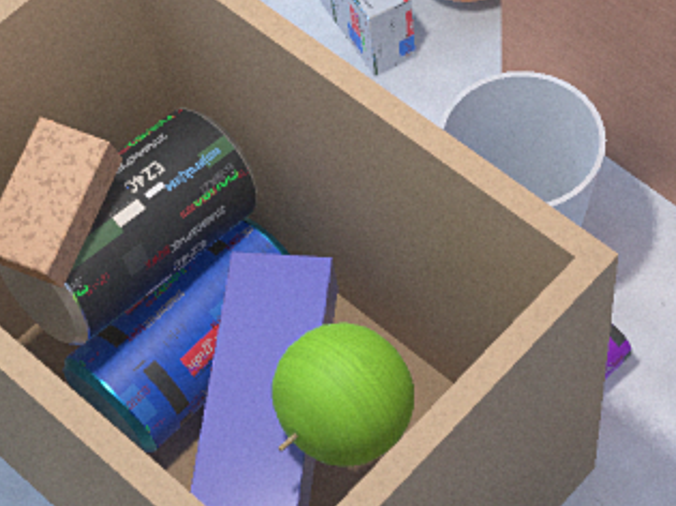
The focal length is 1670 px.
| camera range to the can at pixel (147,226) (millimeters) | 815 |
| camera range to the box at pixel (50,202) (millimeters) | 773 |
| distance camera to the point at (563,269) (millimeters) | 693 |
| distance from camera to the point at (344,41) (millimeters) | 1021 |
| the point at (329,194) camera range (millimeters) | 830 |
| viewer distance to the point at (325,236) (millimeters) | 878 |
